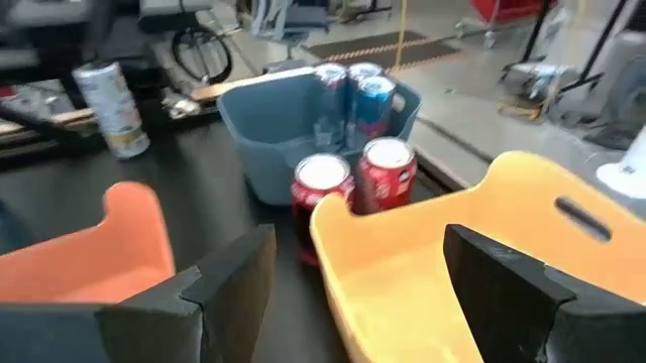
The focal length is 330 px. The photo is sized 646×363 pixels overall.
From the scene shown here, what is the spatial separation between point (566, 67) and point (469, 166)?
1.666 metres

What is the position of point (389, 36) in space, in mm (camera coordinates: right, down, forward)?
(756, -1792, 3961)

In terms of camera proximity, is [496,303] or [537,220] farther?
[537,220]

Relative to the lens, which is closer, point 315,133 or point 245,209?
point 245,209

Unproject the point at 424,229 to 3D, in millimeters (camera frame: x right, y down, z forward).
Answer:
(114, 54, 382)

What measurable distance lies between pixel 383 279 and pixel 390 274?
12 millimetres

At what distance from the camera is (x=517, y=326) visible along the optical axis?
69 mm

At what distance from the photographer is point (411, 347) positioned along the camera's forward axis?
312 mm

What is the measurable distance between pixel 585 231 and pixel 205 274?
1.246ft

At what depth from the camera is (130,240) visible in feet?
1.155

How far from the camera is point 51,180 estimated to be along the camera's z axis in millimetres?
516

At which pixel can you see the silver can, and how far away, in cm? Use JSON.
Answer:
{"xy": [112, 106], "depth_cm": 49.9}

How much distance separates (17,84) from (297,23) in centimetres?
199.8

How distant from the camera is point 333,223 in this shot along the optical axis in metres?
0.317

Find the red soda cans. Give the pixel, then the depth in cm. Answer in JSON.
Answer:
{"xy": [348, 197], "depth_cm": 33.3}

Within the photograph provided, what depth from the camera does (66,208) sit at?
46.7cm

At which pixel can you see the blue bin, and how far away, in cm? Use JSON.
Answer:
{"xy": [294, 131], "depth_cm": 58.5}

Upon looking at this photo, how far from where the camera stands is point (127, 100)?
516 mm

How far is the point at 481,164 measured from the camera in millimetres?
2046

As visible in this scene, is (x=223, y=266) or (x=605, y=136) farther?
(x=605, y=136)
